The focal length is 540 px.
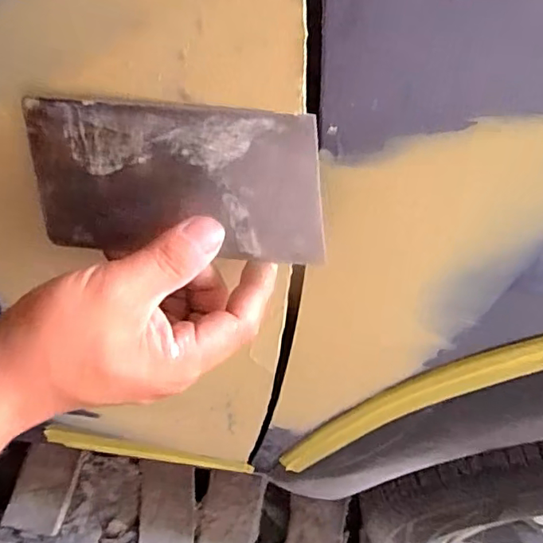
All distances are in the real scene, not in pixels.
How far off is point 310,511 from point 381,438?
69.2 centimetres

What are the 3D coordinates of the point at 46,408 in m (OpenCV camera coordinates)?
(-0.095, 0.057, 0.228)

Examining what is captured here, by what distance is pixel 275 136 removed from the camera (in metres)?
0.234

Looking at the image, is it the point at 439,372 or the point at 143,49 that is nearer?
the point at 143,49

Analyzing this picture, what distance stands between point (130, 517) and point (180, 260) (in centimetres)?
95.9

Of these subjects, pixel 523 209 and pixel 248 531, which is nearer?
pixel 523 209

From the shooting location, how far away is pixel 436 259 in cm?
29.0

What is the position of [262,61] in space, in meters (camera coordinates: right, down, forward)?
(-0.004, -0.082, 0.212)

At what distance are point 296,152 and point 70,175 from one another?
0.344 feet

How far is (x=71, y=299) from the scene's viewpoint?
0.726ft

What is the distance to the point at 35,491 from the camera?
0.995 meters

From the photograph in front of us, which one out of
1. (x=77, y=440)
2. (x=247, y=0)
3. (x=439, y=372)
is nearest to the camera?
(x=247, y=0)

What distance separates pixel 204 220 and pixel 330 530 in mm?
955

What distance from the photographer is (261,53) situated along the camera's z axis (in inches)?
8.27

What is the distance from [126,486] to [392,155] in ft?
3.306

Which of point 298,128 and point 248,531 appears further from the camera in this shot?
point 248,531

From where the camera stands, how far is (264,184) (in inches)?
9.69

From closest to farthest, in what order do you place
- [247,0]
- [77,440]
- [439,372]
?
[247,0] < [439,372] < [77,440]

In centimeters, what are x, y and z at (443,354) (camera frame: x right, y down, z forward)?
(11.0, 5.3, 35.0)

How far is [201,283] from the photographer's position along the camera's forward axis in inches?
10.62

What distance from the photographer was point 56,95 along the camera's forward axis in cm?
23.2

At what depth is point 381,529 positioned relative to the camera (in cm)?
71.7
